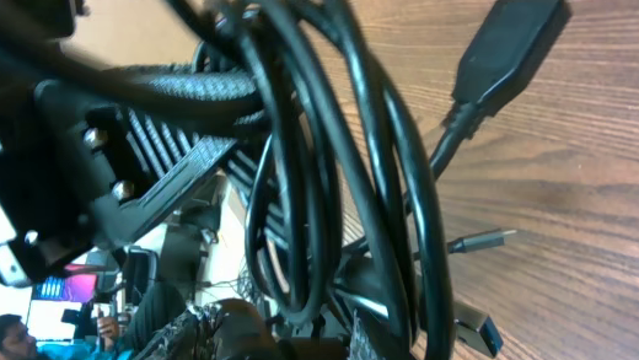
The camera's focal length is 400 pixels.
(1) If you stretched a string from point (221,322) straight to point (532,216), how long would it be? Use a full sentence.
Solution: The vector from point (221,322) to point (532,216) has a length of 22.5cm.
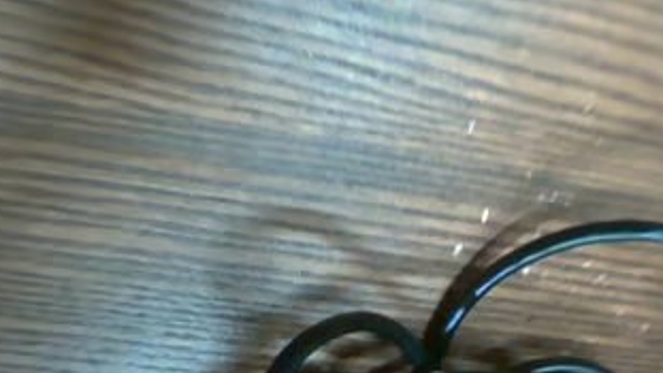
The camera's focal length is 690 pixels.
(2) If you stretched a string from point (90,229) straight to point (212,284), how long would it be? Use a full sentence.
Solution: The vector from point (90,229) to point (212,284) has a length of 3.0cm.
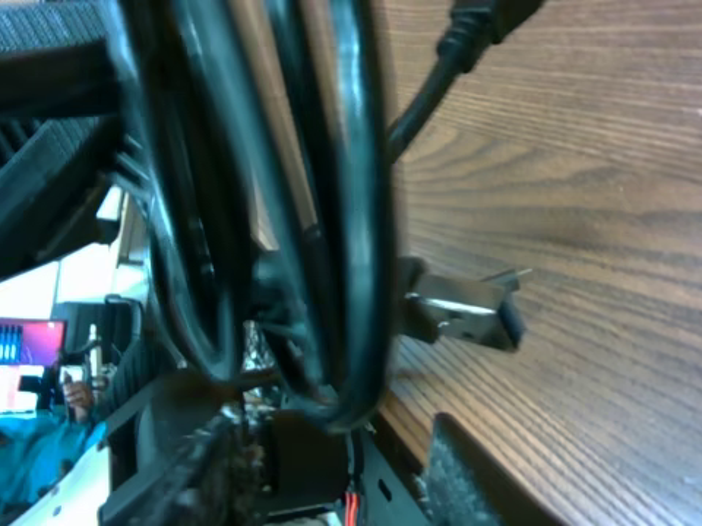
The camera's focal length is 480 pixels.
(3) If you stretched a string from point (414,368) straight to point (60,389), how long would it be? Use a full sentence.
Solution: The vector from point (414,368) to point (60,389) has a length of 190.5cm.
